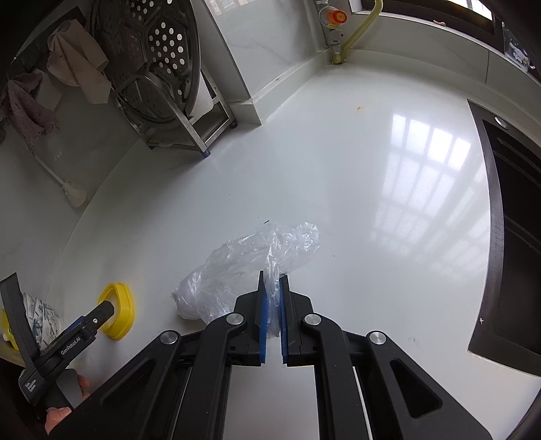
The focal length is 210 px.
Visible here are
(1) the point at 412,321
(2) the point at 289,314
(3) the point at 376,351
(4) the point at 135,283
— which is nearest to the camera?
(3) the point at 376,351

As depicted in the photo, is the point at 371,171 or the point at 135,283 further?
the point at 135,283

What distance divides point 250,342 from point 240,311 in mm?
19

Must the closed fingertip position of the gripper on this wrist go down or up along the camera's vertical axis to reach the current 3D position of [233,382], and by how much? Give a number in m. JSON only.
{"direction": "down", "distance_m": 0.087}

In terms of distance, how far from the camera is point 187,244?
0.22 meters

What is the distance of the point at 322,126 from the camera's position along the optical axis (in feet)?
0.81

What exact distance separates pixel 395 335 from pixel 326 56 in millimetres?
527

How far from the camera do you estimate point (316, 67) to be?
33.3 centimetres

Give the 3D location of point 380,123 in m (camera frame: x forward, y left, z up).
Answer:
(0.221, -0.144, 0.143)

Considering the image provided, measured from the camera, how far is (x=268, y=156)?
0.798 feet

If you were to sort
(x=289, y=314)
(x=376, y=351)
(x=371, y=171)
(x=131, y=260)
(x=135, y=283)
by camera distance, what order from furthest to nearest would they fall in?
(x=131, y=260), (x=135, y=283), (x=371, y=171), (x=289, y=314), (x=376, y=351)

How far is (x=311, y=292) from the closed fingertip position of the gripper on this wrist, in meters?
0.04

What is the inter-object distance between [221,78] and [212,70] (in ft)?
0.06

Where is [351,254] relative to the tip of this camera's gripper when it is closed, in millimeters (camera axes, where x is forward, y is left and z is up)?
(30, -64, 17)

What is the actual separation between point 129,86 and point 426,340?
0.48 metres

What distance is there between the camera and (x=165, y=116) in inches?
10.13

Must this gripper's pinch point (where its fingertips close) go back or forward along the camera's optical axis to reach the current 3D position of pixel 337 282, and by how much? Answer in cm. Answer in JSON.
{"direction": "forward", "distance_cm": 2.3}

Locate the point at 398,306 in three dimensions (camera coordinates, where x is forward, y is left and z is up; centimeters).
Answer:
(12.7, -9.5, -5.7)

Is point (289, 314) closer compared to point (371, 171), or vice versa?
point (289, 314)

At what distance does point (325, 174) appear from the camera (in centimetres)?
20.5

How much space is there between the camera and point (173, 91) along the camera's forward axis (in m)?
0.20

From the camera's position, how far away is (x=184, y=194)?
0.851ft

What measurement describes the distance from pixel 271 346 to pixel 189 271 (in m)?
0.11

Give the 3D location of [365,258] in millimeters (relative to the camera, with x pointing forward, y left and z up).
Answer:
(154, -75, -22)

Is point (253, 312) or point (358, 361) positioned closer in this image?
point (358, 361)

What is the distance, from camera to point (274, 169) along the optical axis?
0.23m

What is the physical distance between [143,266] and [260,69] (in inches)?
12.81
